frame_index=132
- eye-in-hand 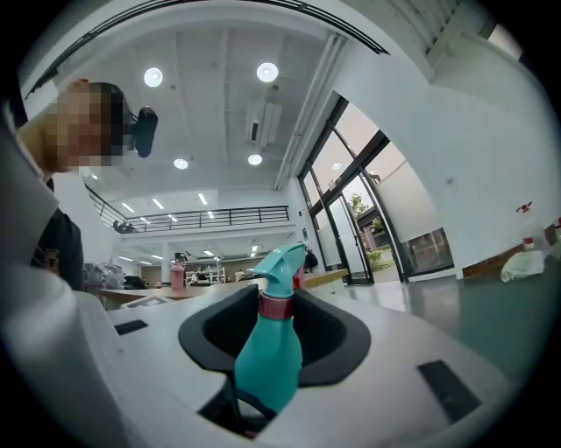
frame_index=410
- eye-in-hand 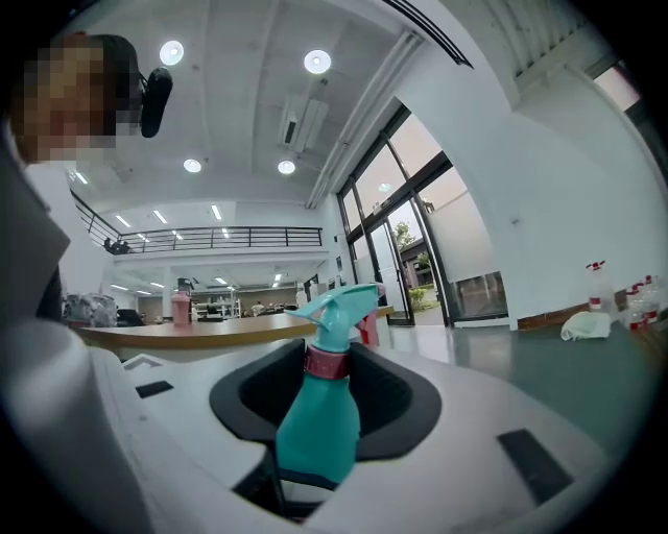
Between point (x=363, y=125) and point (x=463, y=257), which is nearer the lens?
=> Point (x=463, y=257)
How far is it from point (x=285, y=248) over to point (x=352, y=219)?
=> ~2.27 m
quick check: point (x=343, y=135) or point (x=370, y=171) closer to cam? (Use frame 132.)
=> Point (x=370, y=171)
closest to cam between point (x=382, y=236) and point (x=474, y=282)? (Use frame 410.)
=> Point (x=474, y=282)
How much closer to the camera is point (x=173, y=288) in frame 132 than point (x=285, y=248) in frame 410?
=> 4.28 m
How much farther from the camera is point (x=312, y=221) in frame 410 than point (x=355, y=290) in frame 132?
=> 3.28 m
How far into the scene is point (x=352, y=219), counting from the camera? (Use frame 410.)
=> ~4.55 m
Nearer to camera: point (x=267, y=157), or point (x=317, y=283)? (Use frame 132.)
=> Point (x=317, y=283)
